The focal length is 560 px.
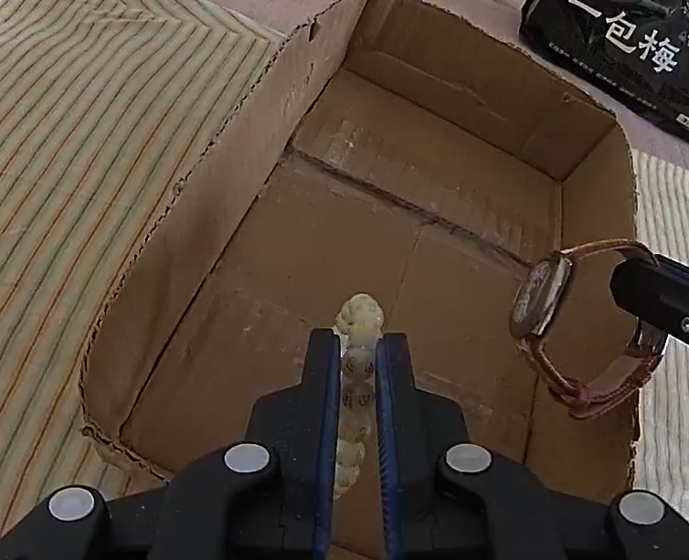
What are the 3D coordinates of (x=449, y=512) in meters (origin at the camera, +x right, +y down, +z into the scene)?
(0.014, 0.033, 0.074)

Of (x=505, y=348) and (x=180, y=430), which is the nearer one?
(x=180, y=430)

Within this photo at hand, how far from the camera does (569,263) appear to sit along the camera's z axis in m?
0.190

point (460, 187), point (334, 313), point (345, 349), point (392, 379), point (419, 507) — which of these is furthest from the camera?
point (460, 187)

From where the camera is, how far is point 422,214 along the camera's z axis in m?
0.276

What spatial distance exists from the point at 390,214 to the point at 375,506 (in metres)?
0.137

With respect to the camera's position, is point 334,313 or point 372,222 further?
point 372,222

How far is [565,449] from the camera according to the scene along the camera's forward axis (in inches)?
8.14

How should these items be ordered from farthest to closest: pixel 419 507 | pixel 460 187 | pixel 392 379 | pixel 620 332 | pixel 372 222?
1. pixel 460 187
2. pixel 372 222
3. pixel 620 332
4. pixel 392 379
5. pixel 419 507

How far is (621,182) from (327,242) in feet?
0.495

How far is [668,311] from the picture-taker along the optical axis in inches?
6.39

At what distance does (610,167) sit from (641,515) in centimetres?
24.8

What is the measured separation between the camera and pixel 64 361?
197mm

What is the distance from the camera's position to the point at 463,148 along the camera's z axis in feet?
1.020

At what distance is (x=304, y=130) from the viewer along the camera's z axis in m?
0.277

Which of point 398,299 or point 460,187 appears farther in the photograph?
point 460,187

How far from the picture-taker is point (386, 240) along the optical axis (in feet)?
0.862

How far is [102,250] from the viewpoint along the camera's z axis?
8.71 inches

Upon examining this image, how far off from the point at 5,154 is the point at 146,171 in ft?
0.232

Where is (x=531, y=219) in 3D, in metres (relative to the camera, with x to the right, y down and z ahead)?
(0.103, -0.032, 0.299)

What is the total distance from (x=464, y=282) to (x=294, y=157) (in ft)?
0.335

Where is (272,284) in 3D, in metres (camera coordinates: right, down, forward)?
(-0.030, 0.002, 0.234)

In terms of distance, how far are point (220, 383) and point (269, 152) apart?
0.351ft
